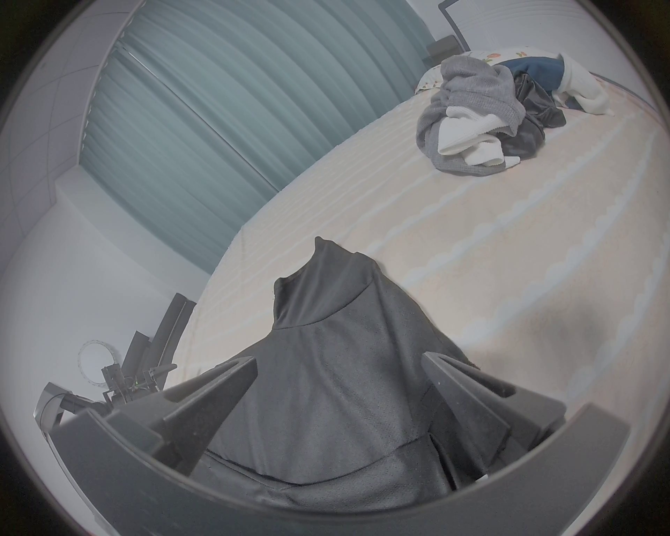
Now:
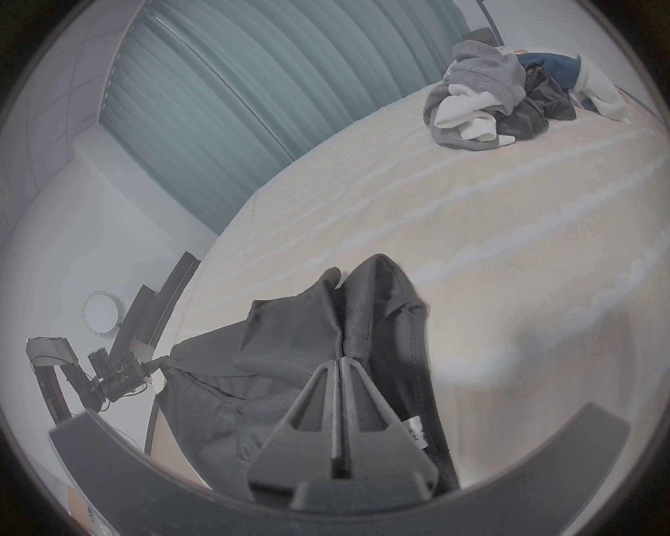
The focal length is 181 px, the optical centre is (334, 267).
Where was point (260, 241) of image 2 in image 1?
[260, 289]
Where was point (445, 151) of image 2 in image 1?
[449, 178]
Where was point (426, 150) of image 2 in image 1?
[428, 178]
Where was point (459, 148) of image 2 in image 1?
[465, 174]
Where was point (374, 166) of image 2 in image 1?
[374, 199]
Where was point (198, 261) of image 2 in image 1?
[191, 301]
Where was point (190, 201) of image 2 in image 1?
[177, 241]
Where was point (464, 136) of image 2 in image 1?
[469, 162]
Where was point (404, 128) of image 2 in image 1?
[394, 152]
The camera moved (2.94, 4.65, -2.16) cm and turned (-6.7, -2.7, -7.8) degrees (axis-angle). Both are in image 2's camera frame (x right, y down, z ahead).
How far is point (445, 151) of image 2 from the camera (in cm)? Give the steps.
In image 1: (449, 178)
Lens distortion: too large to triangulate
Depth ≈ 21.7 cm
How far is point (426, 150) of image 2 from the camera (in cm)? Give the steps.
In image 1: (428, 178)
Lens distortion: too large to triangulate
Depth ≈ 24.7 cm
